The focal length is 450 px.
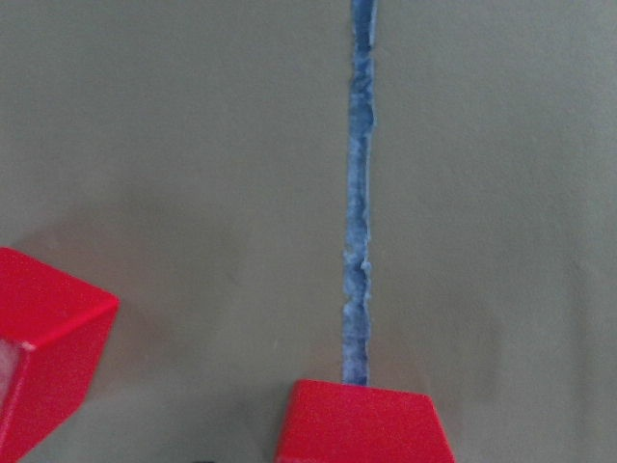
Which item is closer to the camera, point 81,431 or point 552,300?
point 552,300

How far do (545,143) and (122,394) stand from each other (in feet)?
0.593

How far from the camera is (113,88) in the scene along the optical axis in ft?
0.527

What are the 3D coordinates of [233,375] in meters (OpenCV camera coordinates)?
(-0.029, 0.055, 0.170)

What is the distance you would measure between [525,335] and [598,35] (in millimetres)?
104

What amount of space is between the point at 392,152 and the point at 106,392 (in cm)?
14.3

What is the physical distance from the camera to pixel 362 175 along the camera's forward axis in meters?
0.157

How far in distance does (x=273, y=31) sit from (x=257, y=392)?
13.1 centimetres

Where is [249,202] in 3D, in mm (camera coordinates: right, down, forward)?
(-22, -10, 161)

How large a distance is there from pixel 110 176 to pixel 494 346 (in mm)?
153

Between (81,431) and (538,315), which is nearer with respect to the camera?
(538,315)

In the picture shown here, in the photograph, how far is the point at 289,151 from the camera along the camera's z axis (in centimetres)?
15.8

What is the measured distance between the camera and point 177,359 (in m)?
0.171

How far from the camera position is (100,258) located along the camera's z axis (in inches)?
6.65

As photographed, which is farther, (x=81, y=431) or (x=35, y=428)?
(x=81, y=431)

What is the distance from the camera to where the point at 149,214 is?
0.542ft

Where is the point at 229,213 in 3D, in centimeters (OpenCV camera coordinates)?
(-2.9, -0.6, 16.2)

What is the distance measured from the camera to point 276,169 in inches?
6.26

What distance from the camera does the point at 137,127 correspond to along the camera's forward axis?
0.530 feet

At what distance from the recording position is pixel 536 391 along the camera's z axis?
161 millimetres

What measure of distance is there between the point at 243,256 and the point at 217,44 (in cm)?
7.5
